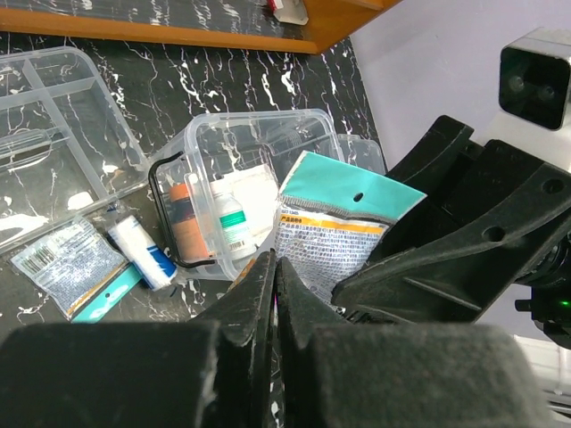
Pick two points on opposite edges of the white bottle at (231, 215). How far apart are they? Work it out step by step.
Actual size ≈ 10.0 cm
Edge pixels: (220, 179), (245, 257)
Size in the image = √((245 − 220)² + (257 − 179)²) = 82 px
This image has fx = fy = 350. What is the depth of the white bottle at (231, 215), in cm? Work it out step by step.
Distance from the camera = focal length × actual size / size in the image = 350 × 10.0 / 82 = 42.7 cm
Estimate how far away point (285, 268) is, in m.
0.121
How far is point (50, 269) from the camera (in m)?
0.318
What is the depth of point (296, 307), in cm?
8.7
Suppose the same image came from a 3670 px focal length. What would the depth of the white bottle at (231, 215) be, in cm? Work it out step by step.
Distance from the camera = focal length × actual size / size in the image = 3670 × 10.0 / 82 = 447.6 cm
